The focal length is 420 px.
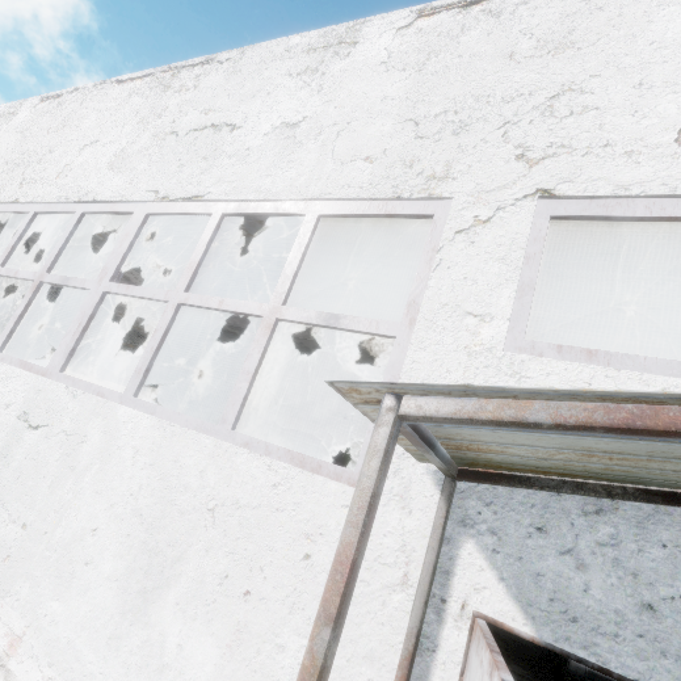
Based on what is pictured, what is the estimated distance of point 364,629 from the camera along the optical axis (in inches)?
98.4

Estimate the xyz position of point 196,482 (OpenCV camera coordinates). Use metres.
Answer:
(-1.17, 1.15, 3.36)

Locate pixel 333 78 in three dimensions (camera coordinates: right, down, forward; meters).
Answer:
(-0.08, -3.09, 5.00)

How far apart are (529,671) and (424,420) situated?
12.6 metres

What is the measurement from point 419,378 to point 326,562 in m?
1.39

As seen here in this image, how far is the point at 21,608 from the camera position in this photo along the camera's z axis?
346cm

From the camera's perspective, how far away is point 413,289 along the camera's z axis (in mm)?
3416

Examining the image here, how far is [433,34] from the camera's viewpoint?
464 centimetres

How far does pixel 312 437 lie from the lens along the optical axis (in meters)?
15.9

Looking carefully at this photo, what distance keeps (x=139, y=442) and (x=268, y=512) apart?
1.52 metres

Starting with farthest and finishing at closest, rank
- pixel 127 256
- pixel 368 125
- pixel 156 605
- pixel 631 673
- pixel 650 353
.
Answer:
1. pixel 650 353
2. pixel 127 256
3. pixel 368 125
4. pixel 156 605
5. pixel 631 673

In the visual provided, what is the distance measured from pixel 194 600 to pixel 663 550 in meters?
2.91

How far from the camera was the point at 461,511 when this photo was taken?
2.58 metres

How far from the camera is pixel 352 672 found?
2.43 metres

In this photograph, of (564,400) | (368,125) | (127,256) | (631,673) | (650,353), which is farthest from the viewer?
(650,353)

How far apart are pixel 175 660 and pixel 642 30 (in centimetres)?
607

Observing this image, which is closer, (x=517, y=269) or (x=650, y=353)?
(x=517, y=269)

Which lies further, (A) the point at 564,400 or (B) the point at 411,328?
(B) the point at 411,328

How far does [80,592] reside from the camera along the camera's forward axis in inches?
131

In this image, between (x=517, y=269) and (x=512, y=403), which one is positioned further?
(x=517, y=269)

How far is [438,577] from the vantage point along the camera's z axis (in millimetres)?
2473

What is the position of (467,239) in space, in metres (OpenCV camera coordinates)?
(1.01, -0.80, 3.39)

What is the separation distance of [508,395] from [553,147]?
3037 millimetres
